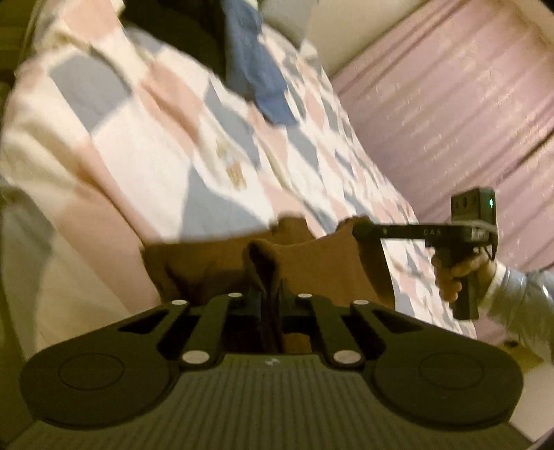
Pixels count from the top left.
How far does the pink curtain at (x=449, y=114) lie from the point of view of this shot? Around 149.9 cm.
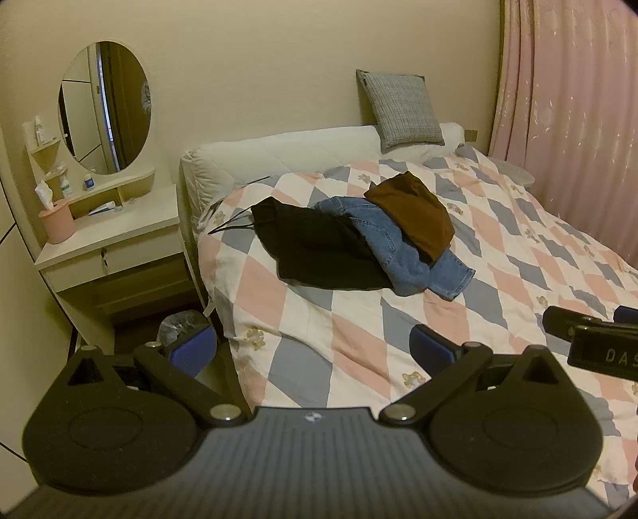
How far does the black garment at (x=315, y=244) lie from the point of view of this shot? Around 76.0 cm.
